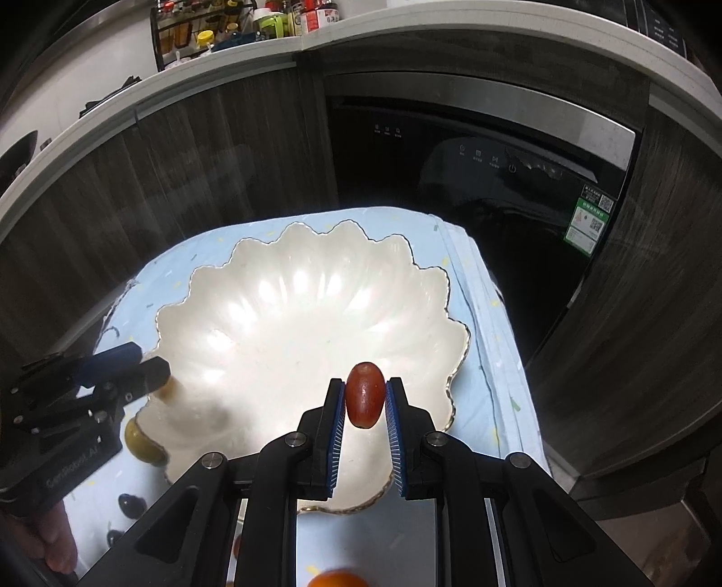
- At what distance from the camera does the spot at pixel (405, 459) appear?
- 0.069 meters or so.
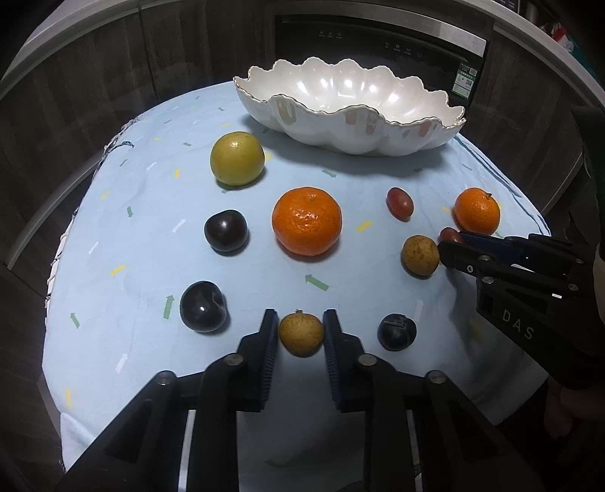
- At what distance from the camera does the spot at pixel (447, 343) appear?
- 0.118 meters or so.
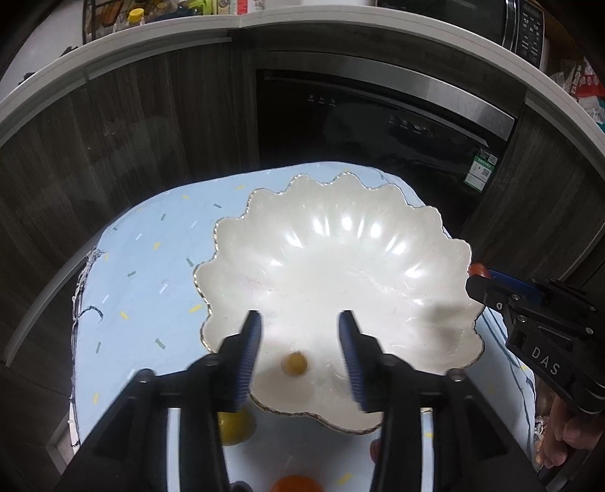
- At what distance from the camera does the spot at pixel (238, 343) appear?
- 0.087 meters or so.
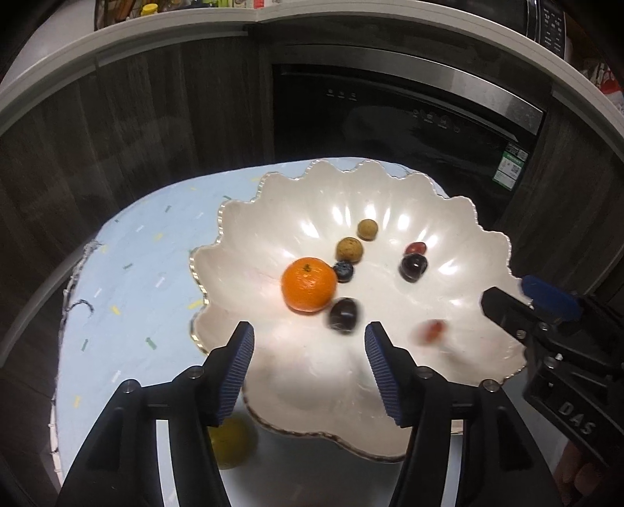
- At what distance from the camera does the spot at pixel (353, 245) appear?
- 0.227 meters or so.
